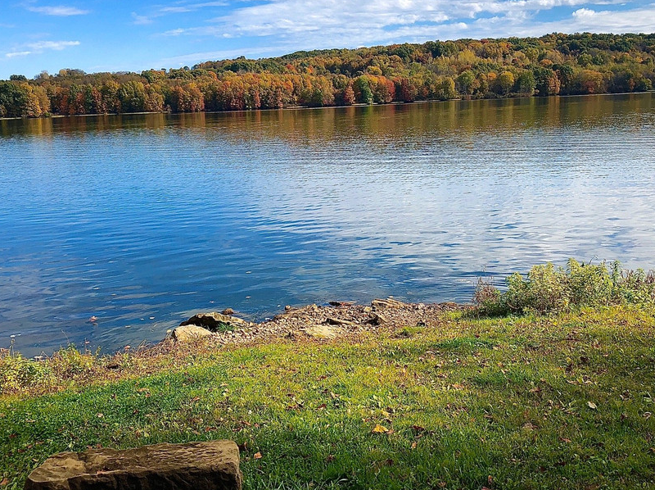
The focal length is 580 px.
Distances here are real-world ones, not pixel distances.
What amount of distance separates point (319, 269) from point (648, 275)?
11823mm

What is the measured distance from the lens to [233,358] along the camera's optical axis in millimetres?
13225

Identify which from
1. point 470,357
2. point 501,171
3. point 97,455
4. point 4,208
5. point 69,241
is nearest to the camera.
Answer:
point 97,455

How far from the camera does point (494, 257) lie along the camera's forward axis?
24.2 metres

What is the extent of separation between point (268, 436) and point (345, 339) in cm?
683

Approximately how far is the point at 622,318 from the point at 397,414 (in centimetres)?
772

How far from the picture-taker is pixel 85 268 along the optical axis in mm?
24328

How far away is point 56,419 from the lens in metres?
9.03

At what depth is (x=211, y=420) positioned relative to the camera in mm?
8717

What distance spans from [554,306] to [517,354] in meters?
5.07

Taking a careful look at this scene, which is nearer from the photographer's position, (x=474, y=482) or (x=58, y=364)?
(x=474, y=482)

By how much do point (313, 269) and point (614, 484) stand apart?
58.4 ft

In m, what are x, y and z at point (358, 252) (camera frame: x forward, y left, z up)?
(25.97, -1.36, -0.34)

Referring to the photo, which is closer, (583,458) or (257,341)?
(583,458)

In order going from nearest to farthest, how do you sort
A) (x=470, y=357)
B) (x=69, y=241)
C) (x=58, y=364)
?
1. (x=470, y=357)
2. (x=58, y=364)
3. (x=69, y=241)

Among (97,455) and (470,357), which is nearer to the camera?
(97,455)

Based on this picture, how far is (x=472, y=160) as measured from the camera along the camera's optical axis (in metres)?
52.1

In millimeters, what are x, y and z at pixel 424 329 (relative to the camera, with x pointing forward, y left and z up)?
(15072, -2485, -2172)

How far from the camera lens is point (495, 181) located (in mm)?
41353

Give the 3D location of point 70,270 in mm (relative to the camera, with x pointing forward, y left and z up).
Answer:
(23990, 10668, -1069)

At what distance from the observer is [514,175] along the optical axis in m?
43.2

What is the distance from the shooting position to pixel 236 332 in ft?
55.1

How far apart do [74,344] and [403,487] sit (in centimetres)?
1290
